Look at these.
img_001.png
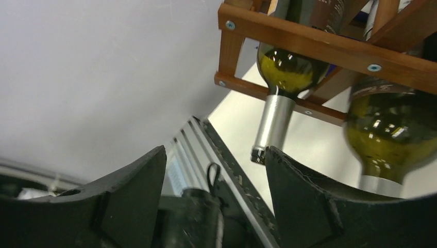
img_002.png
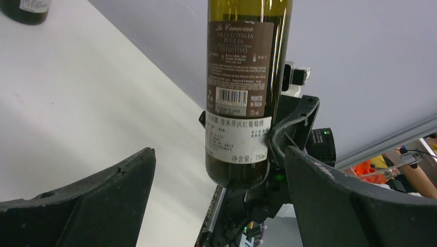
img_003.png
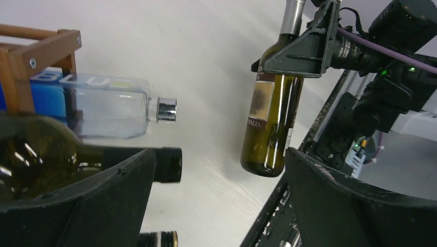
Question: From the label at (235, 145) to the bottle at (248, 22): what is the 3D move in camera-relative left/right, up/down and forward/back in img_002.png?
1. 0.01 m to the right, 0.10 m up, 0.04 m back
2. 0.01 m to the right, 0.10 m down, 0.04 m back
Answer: 1. 0.01 m to the right, 0.10 m up, 0.04 m back

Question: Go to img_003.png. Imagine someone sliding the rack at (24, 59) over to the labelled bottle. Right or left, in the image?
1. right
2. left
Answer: 1. right

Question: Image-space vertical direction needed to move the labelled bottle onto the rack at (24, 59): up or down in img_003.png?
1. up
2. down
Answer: 1. up

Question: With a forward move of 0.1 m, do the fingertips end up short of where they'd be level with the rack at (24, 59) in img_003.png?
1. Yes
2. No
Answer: 2. No

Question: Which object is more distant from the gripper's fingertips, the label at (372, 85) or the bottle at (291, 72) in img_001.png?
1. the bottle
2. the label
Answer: 2. the label

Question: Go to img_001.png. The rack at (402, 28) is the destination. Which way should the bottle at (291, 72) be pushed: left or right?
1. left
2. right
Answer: 2. right

